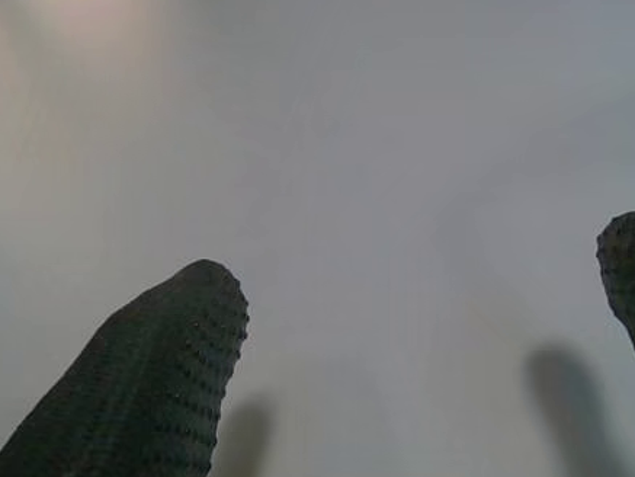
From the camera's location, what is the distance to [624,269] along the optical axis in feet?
0.284

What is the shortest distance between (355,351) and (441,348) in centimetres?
2.1

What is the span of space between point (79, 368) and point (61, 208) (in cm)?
17.3

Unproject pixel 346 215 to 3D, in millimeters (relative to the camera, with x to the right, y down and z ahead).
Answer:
(9, -7, 182)

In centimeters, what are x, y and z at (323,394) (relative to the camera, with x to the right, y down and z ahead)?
(0.2, 3.6, 13.8)

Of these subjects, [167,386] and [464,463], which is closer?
[167,386]

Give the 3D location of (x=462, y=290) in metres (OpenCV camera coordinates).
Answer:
(0.037, 0.013, 0.149)

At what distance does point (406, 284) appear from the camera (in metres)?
0.155

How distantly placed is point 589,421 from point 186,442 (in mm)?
84

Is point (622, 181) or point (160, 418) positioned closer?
point (160, 418)

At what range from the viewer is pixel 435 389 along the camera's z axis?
13.2cm

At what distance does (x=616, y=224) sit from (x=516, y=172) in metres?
0.083

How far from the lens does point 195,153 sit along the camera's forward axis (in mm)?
232

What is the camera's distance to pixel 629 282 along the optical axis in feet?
0.278

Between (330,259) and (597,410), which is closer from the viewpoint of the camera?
(597,410)

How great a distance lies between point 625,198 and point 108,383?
0.471ft

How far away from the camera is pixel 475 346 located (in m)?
0.136

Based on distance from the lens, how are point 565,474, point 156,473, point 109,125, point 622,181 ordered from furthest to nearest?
point 109,125 → point 622,181 → point 565,474 → point 156,473

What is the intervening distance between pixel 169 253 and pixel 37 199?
78mm

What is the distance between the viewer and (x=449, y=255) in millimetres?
158

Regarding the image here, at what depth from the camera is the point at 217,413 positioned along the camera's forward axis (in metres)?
0.092

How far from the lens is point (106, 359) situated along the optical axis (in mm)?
71

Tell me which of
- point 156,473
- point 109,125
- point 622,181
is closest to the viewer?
point 156,473
